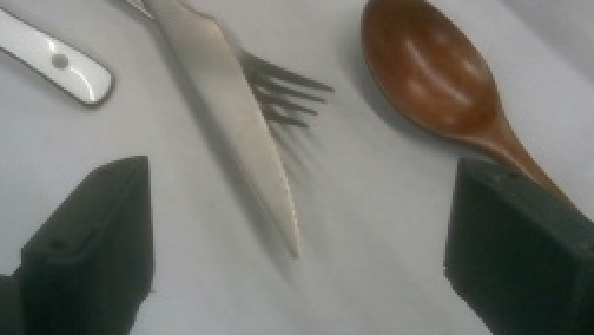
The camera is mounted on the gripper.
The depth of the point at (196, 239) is 184mm.
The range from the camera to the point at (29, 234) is 178mm.
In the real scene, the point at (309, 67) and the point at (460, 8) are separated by 71mm, point to point.
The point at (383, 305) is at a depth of 186mm.
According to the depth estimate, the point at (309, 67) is 207mm from the camera.
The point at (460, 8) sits 222mm from the camera.
